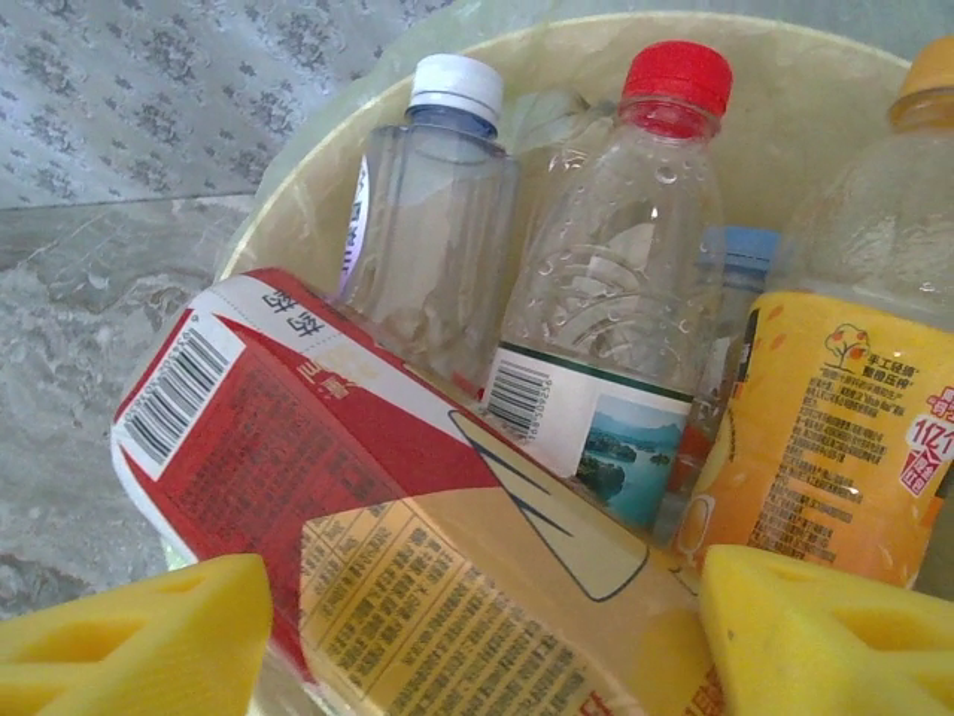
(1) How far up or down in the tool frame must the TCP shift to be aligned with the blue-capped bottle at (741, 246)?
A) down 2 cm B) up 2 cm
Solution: B
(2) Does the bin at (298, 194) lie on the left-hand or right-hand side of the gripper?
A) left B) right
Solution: A
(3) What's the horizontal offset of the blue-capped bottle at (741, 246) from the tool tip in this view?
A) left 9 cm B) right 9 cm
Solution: B
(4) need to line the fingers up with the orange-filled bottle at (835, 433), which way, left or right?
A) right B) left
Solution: A
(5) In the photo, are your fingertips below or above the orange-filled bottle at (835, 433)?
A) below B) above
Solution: A
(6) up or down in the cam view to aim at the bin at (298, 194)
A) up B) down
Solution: A
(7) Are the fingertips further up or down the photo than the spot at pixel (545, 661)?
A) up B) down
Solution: A
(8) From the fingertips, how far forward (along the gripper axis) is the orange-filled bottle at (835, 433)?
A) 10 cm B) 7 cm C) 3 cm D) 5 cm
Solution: D
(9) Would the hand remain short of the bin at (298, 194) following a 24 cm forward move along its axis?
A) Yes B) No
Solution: B
